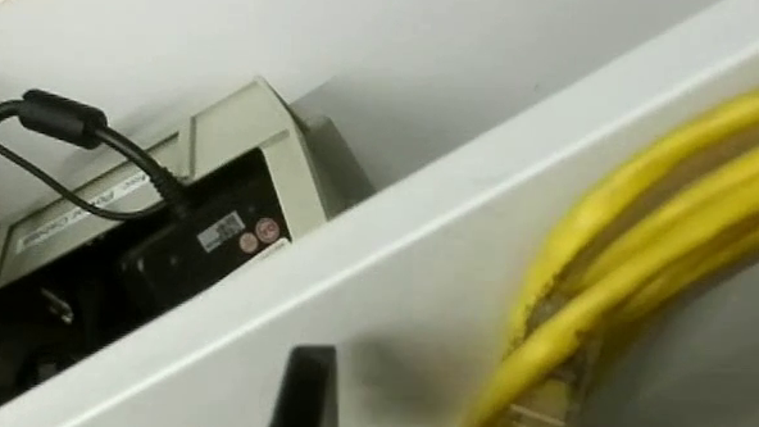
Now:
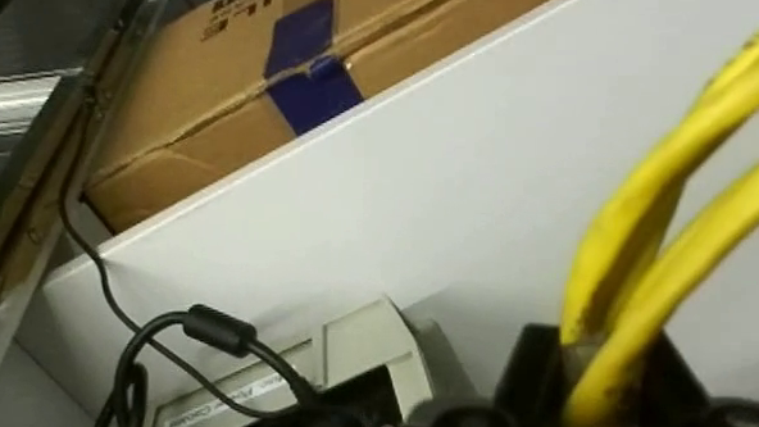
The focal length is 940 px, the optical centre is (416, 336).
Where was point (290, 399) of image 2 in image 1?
[154, 196]
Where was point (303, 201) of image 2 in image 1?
out of view
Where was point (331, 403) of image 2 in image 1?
[199, 196]
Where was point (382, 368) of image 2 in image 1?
[256, 152]
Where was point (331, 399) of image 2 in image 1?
[199, 191]
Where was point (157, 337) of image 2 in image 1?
out of view
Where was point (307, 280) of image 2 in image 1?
[173, 71]
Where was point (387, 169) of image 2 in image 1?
out of view
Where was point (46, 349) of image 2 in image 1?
out of view
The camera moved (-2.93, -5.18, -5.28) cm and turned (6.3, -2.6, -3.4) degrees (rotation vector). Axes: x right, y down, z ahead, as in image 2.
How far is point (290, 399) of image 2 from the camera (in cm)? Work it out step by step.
In image 1: (154, 196)
Lens distortion: small
Without the rotation = (154, 196) rotated by (-6.3, 2.6, 3.4) degrees = (208, 288)
Disparity in y = 288 - 399 = -111 px
Pixels from centre = 288 - 336 = -48 px
Depth = (focal length × move down - pixels from centre × move ahead) / disparity = (940 × (-5.18) - (-48) × (-5.28)) / (-111) = (-4869.2 - 253.44) / (-111) = -5122.64 / (-111) = 46.1 cm
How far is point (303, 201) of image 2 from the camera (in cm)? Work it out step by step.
In image 1: out of view, so can't triangulate
Depth by eye ≈ 49.9 cm
